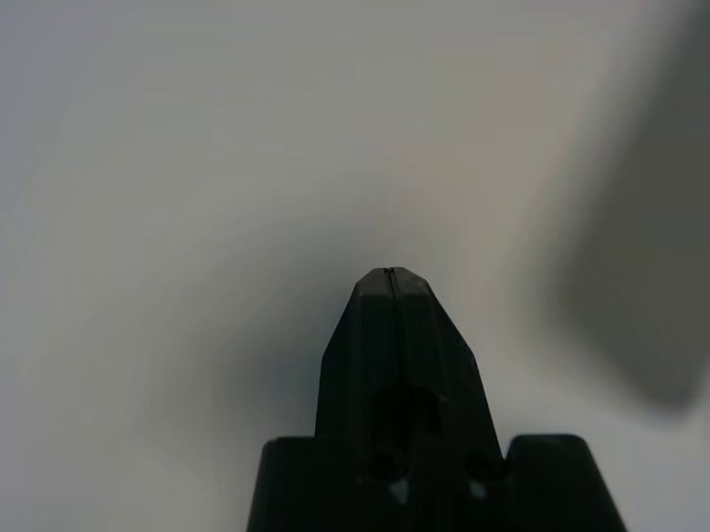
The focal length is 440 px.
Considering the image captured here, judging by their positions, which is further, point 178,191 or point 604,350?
point 178,191

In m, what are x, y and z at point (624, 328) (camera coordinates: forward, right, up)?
(0.147, 0.090, -0.020)

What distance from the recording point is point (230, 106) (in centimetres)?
19.7

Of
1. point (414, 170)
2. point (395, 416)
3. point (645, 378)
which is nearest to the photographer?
point (395, 416)

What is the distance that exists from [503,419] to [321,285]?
7.7 centimetres

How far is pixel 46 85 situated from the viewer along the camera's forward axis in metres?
0.214

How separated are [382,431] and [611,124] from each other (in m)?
0.165

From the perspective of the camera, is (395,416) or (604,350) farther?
(604,350)

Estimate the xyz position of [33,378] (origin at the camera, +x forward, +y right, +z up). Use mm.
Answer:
(163, -122, -42)

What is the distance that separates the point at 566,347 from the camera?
14.7cm

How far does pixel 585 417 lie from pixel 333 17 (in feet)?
0.660

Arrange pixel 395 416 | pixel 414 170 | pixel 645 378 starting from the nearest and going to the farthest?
pixel 395 416 → pixel 645 378 → pixel 414 170

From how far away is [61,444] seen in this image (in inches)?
6.05

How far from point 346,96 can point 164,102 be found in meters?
0.086

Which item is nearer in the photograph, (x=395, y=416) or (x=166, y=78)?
(x=395, y=416)

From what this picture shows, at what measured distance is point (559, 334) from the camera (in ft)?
0.490

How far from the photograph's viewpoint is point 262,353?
0.158 metres

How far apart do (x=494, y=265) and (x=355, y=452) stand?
114mm

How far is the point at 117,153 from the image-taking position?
0.641ft

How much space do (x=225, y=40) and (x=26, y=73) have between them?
0.104 metres

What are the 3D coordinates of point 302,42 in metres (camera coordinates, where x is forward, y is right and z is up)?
(0.206, -0.026, 0.107)

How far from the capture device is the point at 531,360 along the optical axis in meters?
0.147

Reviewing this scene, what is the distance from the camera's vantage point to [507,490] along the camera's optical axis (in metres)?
0.057
